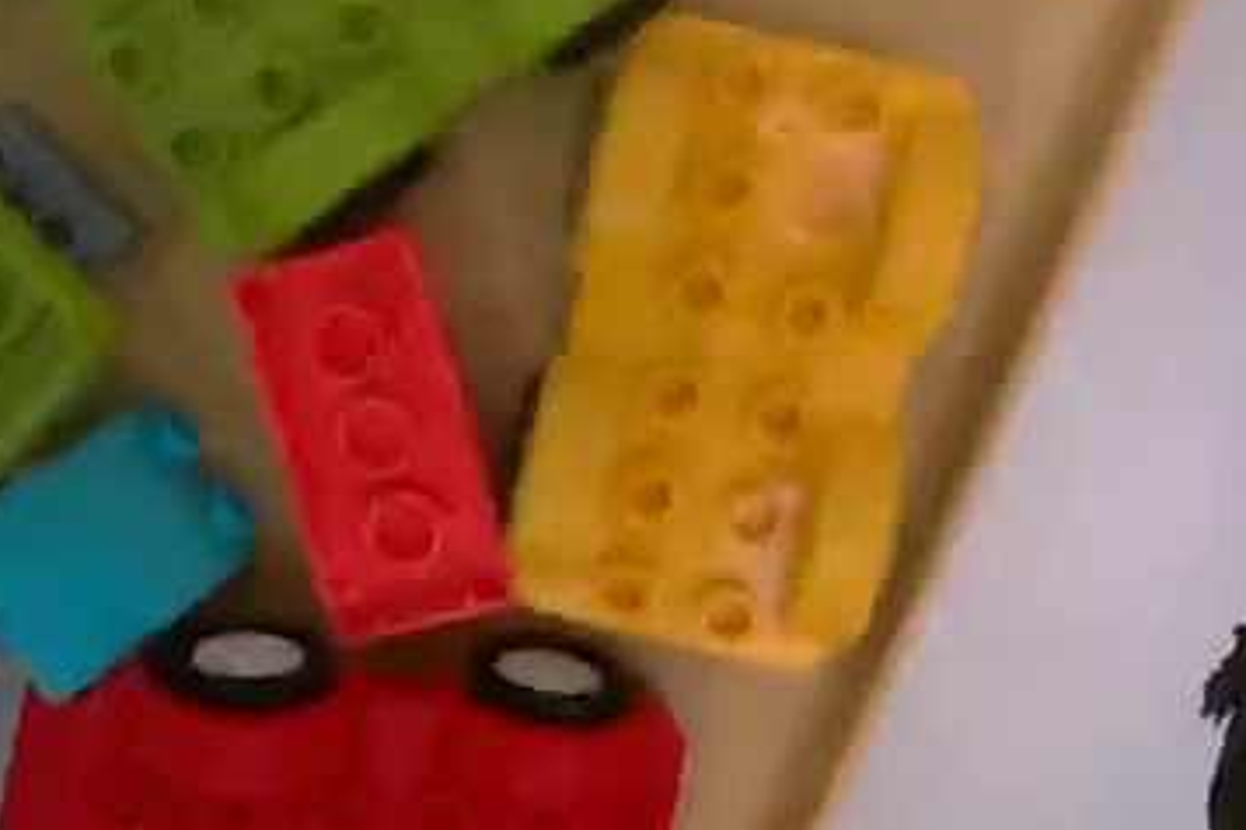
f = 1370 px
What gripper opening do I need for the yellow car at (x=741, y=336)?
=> around 0.053 meters
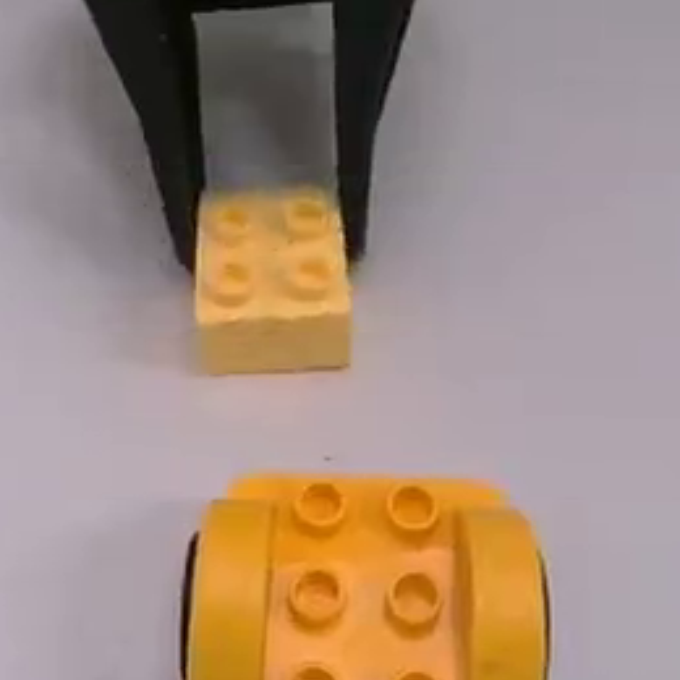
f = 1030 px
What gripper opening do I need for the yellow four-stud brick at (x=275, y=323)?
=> around 0.032 meters
